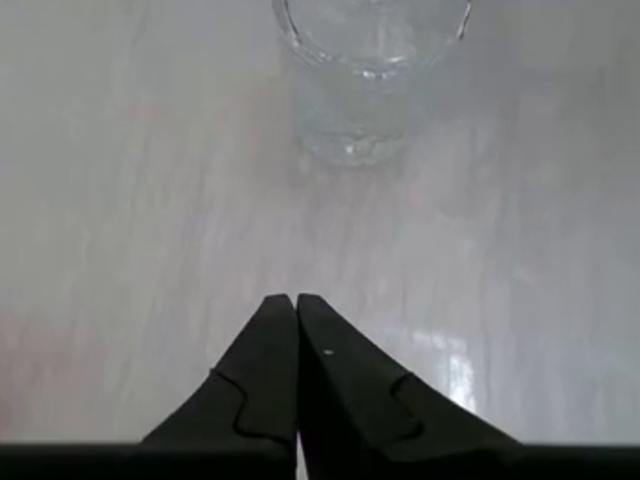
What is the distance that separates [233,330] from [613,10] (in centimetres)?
24.5

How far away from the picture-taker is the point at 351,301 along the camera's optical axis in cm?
24.5

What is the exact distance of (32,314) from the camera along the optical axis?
23.4 cm

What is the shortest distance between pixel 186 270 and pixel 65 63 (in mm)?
131

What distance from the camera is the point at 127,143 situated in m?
0.268

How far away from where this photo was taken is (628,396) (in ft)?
0.780

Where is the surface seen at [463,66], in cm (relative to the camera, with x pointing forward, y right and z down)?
(29.3, 6.7, -8.3)

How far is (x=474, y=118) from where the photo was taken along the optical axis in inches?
11.10

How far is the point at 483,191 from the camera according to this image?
10.54 inches

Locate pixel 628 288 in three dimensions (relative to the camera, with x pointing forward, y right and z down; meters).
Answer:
(0.254, 0.121, 0.019)

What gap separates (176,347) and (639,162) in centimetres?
21.4

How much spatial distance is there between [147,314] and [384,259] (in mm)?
101

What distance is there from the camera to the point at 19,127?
0.268 metres

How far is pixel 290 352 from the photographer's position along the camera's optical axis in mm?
80

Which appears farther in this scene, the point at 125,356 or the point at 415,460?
the point at 125,356

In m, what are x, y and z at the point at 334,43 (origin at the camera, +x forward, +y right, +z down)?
(0.199, 0.004, -0.066)

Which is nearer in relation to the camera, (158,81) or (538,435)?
(538,435)

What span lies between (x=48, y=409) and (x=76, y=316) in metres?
0.038

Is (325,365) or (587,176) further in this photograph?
(587,176)

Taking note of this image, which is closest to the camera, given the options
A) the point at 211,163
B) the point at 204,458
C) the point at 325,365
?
the point at 204,458

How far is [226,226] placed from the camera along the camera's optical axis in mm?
255

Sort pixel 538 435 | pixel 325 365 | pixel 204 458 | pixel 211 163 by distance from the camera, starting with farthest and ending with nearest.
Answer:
1. pixel 211 163
2. pixel 538 435
3. pixel 325 365
4. pixel 204 458
